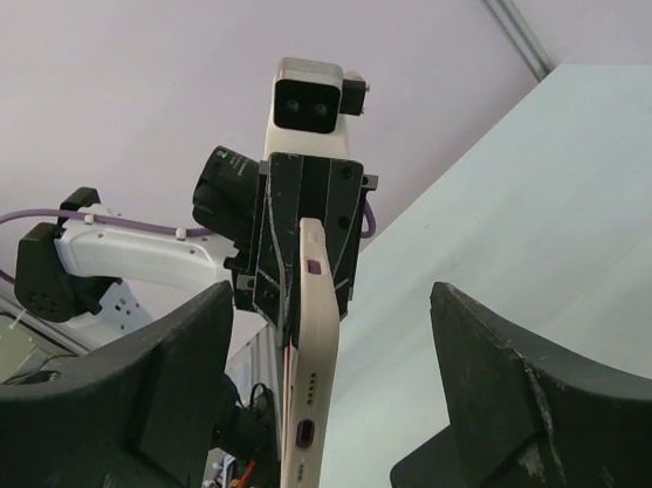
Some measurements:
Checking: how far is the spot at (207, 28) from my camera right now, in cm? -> Approximately 75.0 cm
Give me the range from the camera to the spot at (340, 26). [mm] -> Approximately 778 mm
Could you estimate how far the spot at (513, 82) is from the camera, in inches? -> Approximately 33.7 in
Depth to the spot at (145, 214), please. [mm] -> Approximately 849 mm
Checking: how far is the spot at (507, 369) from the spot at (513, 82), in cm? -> Approximately 90.2 cm
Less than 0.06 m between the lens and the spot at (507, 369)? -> No
